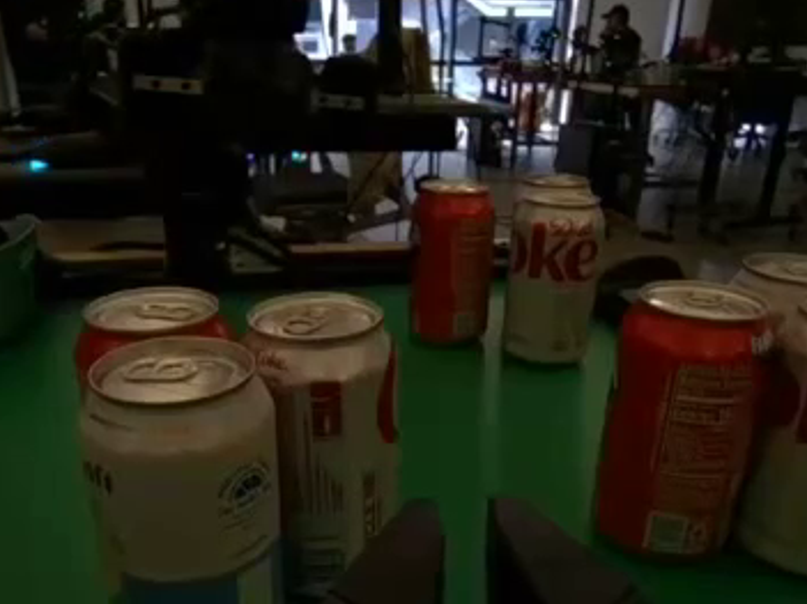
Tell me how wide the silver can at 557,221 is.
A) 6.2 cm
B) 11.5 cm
A
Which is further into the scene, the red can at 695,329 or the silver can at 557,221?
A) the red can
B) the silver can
B
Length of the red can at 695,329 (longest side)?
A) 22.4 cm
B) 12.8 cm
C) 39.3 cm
B
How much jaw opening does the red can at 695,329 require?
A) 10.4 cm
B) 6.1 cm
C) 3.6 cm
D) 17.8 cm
B
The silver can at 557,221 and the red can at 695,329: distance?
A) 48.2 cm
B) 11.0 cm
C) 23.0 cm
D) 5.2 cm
C
